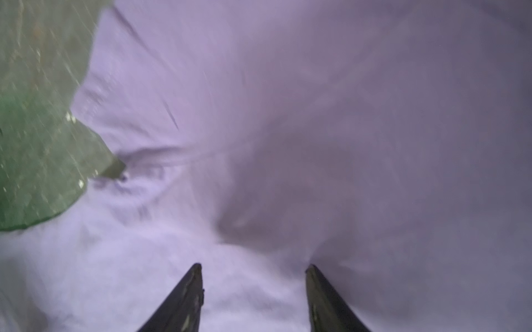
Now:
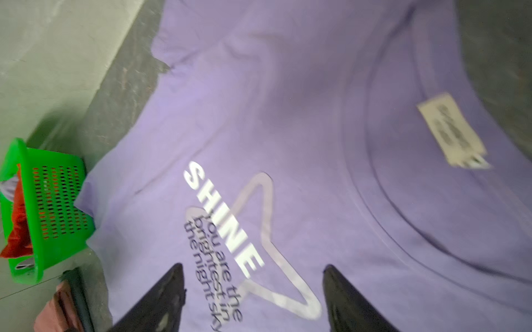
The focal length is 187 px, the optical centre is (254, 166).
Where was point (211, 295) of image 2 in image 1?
out of view
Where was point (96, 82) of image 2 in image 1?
out of view
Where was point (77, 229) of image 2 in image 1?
out of view
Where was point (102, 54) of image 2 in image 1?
out of view
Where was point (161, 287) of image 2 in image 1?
on the gripper
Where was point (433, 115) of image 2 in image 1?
out of view
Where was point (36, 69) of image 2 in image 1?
out of view
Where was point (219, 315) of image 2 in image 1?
out of view
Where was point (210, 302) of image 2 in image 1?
out of view
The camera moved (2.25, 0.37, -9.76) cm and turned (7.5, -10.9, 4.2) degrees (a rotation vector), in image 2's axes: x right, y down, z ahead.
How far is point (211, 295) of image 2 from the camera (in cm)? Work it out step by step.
Match in image 1: out of view, so can't triangulate
Depth ≈ 23.7 cm
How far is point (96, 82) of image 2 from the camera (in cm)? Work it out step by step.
Match in image 1: out of view, so can't triangulate
Depth ≈ 39.2 cm
